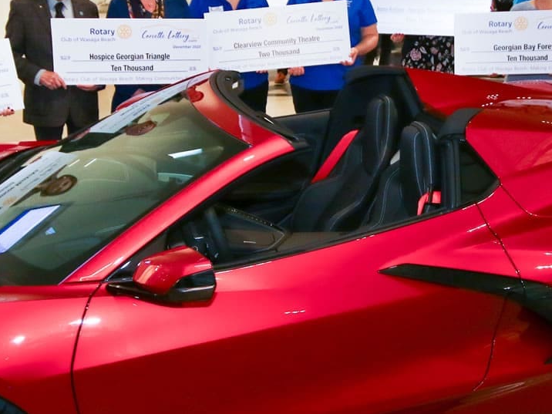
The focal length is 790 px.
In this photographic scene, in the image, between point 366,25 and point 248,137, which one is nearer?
point 248,137

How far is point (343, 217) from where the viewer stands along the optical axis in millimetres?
2587

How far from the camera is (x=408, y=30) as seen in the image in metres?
5.21

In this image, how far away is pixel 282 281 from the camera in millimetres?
2222

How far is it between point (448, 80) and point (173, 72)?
5.76ft

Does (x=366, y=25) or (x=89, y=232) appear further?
(x=366, y=25)

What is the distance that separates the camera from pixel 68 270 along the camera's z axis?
2.20 metres

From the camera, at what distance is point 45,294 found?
2132 mm

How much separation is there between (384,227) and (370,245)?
0.27 ft

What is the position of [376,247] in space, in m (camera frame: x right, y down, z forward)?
(0.29, 0.12, 2.30)

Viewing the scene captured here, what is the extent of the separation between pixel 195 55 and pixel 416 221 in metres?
2.36

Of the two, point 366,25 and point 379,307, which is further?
point 366,25

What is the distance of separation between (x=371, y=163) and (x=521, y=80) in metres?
2.45

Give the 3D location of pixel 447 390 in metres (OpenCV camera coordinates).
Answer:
(0.52, 0.56, 2.43)

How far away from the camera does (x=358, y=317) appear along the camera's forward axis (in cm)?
226

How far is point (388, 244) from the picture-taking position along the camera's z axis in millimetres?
2313

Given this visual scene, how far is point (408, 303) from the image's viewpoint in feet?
7.55

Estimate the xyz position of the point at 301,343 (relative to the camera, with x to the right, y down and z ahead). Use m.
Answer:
(0.07, 0.38, 2.22)

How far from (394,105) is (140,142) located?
37.5 inches

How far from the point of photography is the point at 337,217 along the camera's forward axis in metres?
2.59

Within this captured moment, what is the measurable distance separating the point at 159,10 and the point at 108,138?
188 centimetres
